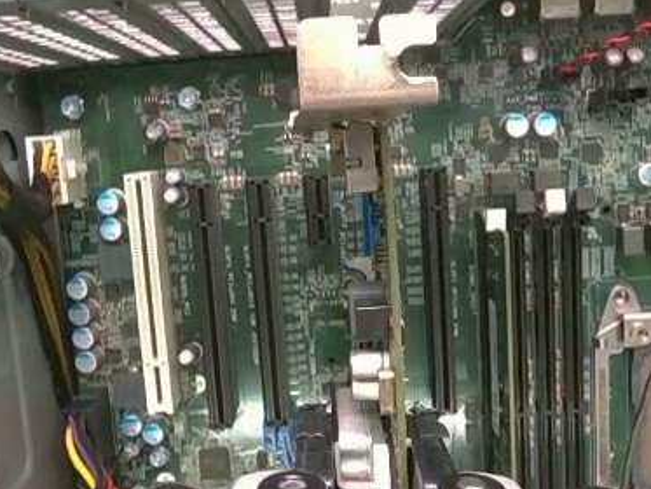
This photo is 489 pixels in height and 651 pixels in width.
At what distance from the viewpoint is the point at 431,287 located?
24.9cm

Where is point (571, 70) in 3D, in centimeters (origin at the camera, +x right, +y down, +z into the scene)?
(8.0, -5.6, 22.1)

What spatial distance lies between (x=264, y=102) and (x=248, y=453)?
130 millimetres

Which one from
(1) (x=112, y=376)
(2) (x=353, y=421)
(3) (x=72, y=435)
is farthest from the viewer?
(1) (x=112, y=376)

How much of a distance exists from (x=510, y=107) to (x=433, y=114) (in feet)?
0.089

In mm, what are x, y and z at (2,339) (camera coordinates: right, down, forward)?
(-103, 30, 218)

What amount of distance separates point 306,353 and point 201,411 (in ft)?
0.148

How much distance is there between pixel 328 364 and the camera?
0.255 m

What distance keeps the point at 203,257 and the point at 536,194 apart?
4.63 inches

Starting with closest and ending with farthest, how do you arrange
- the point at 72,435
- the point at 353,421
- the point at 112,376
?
the point at 353,421 < the point at 72,435 < the point at 112,376

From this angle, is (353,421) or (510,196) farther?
(510,196)

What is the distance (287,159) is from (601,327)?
0.130m

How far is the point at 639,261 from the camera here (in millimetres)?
249

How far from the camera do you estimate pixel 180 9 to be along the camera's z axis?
0.156m

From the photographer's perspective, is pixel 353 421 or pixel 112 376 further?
pixel 112 376

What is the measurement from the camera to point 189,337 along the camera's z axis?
0.253 m

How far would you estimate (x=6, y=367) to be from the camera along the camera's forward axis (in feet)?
0.722

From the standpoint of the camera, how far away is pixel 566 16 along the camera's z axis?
0.724ft

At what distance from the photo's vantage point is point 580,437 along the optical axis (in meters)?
0.257

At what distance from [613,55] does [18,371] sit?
22.4 centimetres

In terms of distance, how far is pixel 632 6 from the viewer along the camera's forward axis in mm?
222

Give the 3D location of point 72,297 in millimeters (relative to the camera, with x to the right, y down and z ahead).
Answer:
(-90, 19, 244)

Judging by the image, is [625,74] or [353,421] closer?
[353,421]
